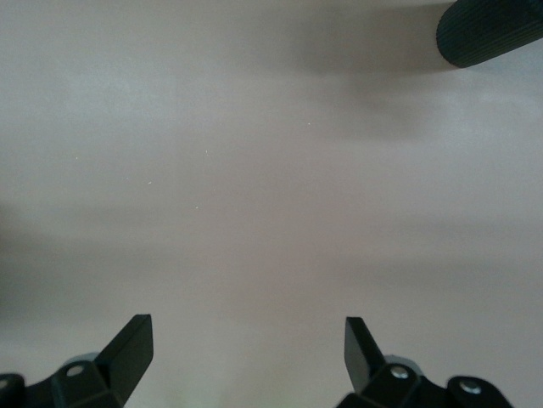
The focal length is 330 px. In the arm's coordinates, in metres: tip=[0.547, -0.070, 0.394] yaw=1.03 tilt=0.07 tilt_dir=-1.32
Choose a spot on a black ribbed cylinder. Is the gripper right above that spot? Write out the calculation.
Black ribbed cylinder: at (492, 30)
Spot straight below the gripper: (276, 202)
Error right in the picture ≈ 0.242 m
Error up in the picture ≈ 0.214 m
Picture right, in the arm's axes = (cos(yaw), sin(yaw)) = (cos(1.03), sin(1.03)) = (0.515, 0.857)
Picture up, in the arm's axes = (-sin(yaw), cos(yaw)) = (-0.857, 0.515)
Move = error right × picture right + error up × picture up = 0.242 × (0.515, 0.857) + 0.214 × (-0.857, 0.515) = (-0.059, 0.318) m
Target = tip + move = (0.547, -0.070) + (-0.059, 0.318) = (0.488, 0.248) m
Distance to move = √((-0.059)² + 0.318²) = 0.323 m
Lined up (within 0.02 m)? 0.323 ≥ 0.02, so no
